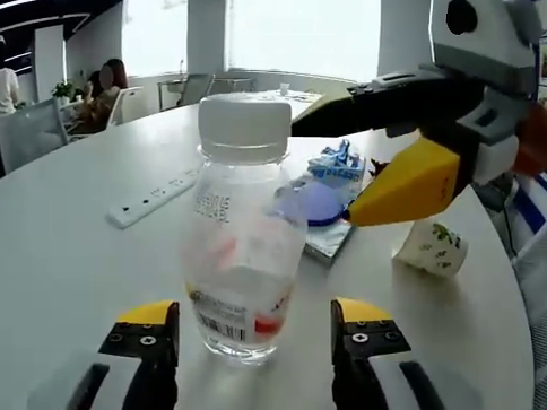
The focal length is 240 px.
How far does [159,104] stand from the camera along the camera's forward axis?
9.052 feet

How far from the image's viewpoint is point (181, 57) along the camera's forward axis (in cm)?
276.0

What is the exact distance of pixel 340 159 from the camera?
455mm

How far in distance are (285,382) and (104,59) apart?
5.47m

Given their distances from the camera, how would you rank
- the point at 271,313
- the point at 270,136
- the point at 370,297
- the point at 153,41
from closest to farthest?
the point at 270,136 → the point at 271,313 → the point at 370,297 → the point at 153,41

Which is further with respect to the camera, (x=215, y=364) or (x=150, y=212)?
(x=150, y=212)

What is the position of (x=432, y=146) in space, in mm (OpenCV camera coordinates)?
(65, -23, 79)

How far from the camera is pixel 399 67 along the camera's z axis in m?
1.75

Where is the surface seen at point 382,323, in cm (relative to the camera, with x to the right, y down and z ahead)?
(4.6, 4.9, 8.3)

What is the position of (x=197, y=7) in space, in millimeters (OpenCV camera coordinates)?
(-934, -2576, 2183)

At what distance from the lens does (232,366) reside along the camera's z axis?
15.1 centimetres

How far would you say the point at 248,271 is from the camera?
0.290 feet

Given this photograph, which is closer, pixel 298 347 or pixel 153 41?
pixel 298 347

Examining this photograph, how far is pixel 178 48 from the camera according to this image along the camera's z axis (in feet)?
8.85

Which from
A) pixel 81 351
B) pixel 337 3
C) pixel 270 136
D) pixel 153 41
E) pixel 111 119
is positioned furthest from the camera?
pixel 153 41

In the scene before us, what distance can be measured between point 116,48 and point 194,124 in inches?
172.57

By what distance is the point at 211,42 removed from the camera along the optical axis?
240.1 cm

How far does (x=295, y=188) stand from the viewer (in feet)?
1.25

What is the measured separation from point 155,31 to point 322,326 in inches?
165.45

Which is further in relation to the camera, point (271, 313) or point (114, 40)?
point (114, 40)

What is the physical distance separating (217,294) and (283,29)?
2825mm

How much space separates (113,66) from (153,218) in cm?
189.4

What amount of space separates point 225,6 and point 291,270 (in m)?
3.18
